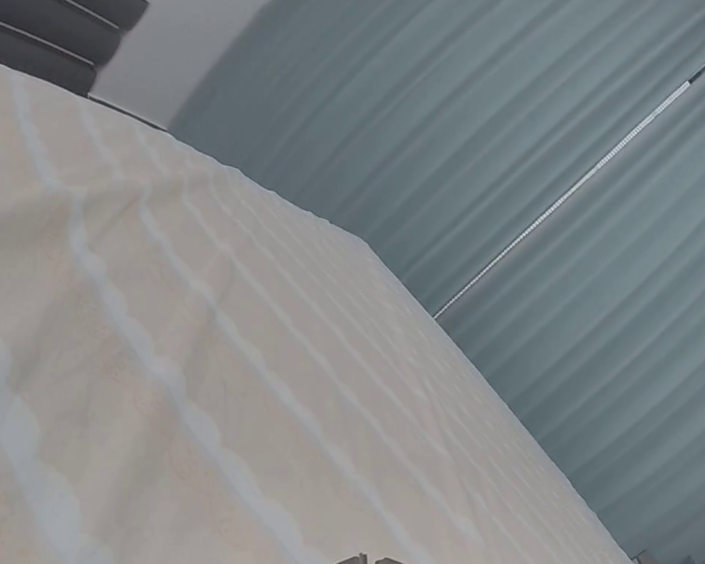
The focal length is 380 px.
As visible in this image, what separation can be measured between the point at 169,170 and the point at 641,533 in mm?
1806

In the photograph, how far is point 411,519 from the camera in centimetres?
20.9

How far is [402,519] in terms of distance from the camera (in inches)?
8.00

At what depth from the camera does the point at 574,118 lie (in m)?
1.259

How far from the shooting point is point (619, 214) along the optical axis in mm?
1185

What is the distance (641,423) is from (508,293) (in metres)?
0.690

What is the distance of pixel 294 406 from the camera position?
0.725 feet

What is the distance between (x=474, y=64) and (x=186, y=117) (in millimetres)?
1386

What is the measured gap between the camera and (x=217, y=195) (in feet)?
1.446

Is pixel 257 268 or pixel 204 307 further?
pixel 257 268

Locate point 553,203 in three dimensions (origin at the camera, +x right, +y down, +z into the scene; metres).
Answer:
(0.698, -0.302, 1.266)

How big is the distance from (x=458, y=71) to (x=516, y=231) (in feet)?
2.223

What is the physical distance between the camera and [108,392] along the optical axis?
0.431 ft

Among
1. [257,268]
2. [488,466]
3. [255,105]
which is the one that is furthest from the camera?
[255,105]

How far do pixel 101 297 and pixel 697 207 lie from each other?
5.424ft

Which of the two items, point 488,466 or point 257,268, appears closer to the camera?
point 257,268

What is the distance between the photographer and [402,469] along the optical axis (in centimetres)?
25.3

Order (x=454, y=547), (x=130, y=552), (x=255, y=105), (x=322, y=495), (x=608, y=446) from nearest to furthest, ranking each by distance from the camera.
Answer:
(x=130, y=552), (x=322, y=495), (x=454, y=547), (x=608, y=446), (x=255, y=105)

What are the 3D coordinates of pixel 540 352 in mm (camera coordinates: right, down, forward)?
(664, 226, 1240)

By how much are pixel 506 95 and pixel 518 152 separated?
23.5 cm

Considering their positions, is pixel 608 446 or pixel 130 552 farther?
pixel 608 446

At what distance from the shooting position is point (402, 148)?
1471mm

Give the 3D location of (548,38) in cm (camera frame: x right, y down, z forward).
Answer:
(73.1, -98.2, 130.5)
